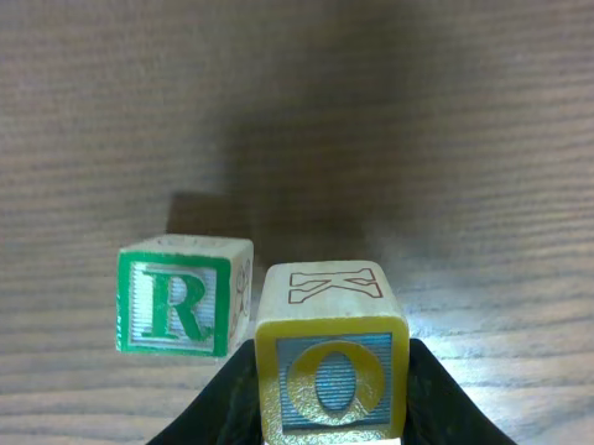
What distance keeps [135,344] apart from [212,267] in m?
0.03

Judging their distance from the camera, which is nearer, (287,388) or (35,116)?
(287,388)

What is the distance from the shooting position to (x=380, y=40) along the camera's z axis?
12.5 centimetres

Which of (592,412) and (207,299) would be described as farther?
(592,412)

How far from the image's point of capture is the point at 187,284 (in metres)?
0.10

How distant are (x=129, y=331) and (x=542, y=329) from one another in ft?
0.42

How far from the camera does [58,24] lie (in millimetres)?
132

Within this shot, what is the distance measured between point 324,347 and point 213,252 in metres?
0.04

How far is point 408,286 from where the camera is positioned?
0.432 feet

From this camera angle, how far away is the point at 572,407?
0.430ft

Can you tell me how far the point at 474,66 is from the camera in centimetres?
12.3

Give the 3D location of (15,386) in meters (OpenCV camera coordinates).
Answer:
(-0.098, 0.057, 0.146)

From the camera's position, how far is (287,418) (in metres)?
0.08

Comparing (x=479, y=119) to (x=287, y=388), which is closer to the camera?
(x=287, y=388)

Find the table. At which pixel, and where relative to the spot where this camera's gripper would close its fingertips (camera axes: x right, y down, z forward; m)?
(520, 147), offset (0.066, -0.058, 0.029)

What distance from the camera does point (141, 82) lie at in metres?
0.13

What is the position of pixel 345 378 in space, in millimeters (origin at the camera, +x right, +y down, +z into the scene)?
(10, 31, 78)

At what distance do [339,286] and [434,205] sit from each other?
0.06 m
